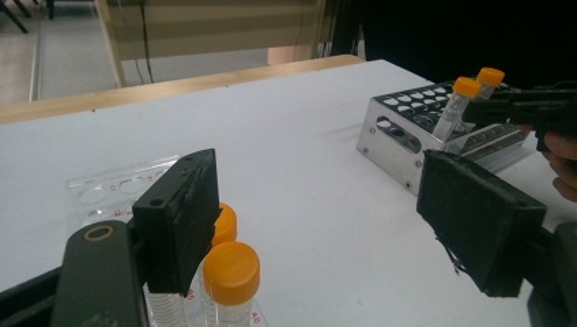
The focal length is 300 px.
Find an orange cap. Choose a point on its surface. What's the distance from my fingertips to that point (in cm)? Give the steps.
Where the fingertips would meet: pixel (314, 168), depth ≈ 11.2 cm
Orange cap: pixel (232, 269), depth ≈ 10.6 cm
Forward = object depth - fingertip depth = 10.6 - 11.2 = -0.6 cm
Right of the fingertips ≈ -3.0 cm
Down from the fingertips ≈ 3.6 cm
Distance = √(forward² + right² + down²) = √((-0.6)² + (-3.0)² + 3.6²) = 4.7 cm
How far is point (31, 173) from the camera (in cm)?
29.9
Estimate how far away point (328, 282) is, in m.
0.238
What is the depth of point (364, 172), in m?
0.354
